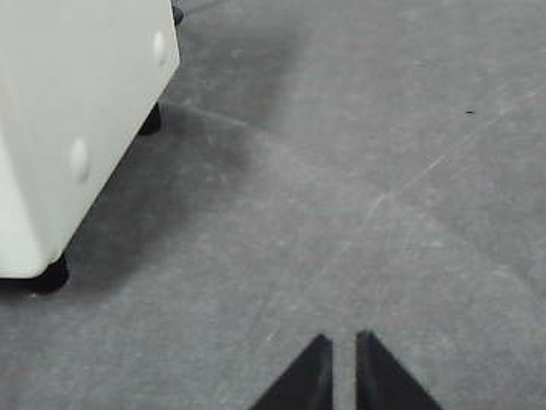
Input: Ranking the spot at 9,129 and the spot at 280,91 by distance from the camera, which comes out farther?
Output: The spot at 280,91
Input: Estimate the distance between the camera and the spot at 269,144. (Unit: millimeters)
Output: 411 millimetres
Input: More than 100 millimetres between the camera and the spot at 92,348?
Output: Yes
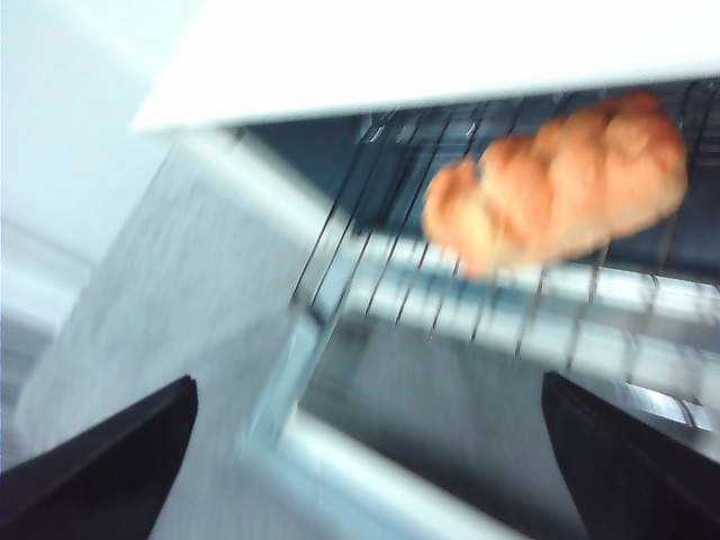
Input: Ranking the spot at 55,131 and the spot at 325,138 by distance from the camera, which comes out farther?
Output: The spot at 55,131
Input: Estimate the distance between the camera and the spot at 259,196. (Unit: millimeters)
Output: 320 millimetres
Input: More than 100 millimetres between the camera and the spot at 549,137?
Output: Yes
